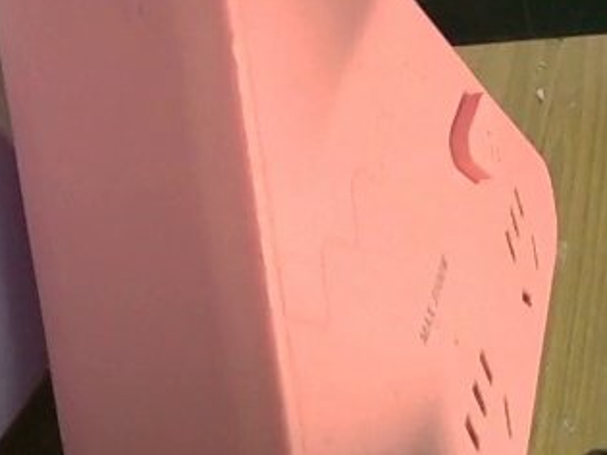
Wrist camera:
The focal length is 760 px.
**Question:** Estimate how far the spot at pixel (463,251) lies from the spot at pixel (357,240) in the physical scene. Round it.
**Answer:** Approx. 4 cm

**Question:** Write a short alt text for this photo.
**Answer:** Close-up of a plastic object with narrow slots and small printed lettering, resting on a wood-grain surface.

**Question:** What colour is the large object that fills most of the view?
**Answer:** It is pink.

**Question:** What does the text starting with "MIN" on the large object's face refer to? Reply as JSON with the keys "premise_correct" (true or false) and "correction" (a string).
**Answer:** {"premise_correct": false, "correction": "The printed text starts with \"MAX\", not \"MIN\"."}

**Question:** Please determine whether the spot at pixel (170,355) is closer to the camera than the spot at pixel (463,251). (yes/no)
**Answer:** Yes

**Question:** Depth reading at the pink block near (284,245)? Round it.
**Answer:** Approx. 7 cm

